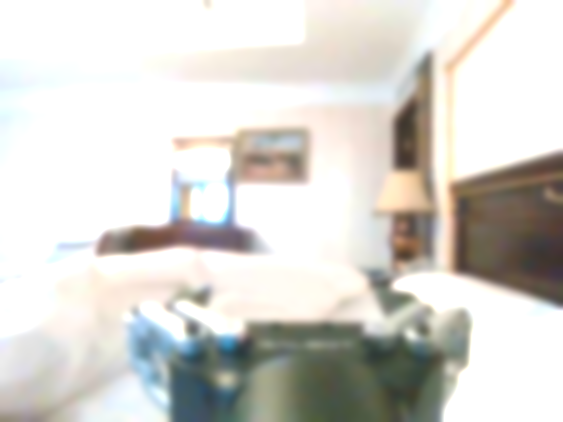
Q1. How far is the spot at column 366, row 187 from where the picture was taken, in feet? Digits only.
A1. 12

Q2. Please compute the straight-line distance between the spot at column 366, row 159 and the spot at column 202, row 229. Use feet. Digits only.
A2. 6

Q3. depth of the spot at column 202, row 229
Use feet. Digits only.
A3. 11

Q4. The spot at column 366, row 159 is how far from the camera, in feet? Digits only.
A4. 12

